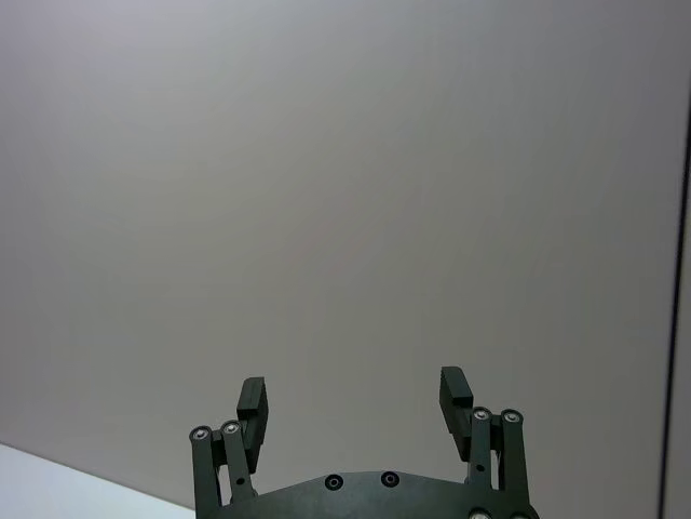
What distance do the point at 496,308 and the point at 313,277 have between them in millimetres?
191

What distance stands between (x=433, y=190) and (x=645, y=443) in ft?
1.00

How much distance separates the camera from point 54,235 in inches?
22.95

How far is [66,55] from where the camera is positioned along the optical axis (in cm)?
52.2

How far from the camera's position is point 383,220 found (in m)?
0.43

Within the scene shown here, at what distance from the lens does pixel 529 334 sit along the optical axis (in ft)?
1.33

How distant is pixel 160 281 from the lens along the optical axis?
0.54m

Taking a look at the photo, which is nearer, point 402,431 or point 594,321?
point 594,321

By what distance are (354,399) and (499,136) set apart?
0.31 m

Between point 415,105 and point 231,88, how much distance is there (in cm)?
20.2

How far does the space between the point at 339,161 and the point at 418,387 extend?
251mm

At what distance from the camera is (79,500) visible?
0.58 m

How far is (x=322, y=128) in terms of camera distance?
0.43 meters

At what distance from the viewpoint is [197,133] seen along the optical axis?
1.582 ft

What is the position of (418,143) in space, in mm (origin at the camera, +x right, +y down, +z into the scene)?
(72, -112, 407)

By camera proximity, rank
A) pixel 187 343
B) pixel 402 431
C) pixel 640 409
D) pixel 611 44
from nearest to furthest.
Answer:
pixel 611 44 < pixel 640 409 < pixel 402 431 < pixel 187 343

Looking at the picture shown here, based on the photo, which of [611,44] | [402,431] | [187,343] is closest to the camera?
[611,44]

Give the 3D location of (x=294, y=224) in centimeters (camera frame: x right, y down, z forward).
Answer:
(-5.3, -3.9, 46.4)

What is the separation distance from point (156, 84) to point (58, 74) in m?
0.15

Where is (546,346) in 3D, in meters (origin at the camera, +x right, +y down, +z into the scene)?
(0.194, 0.082, 0.403)

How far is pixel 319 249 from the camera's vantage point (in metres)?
0.46

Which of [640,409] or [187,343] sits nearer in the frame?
[640,409]
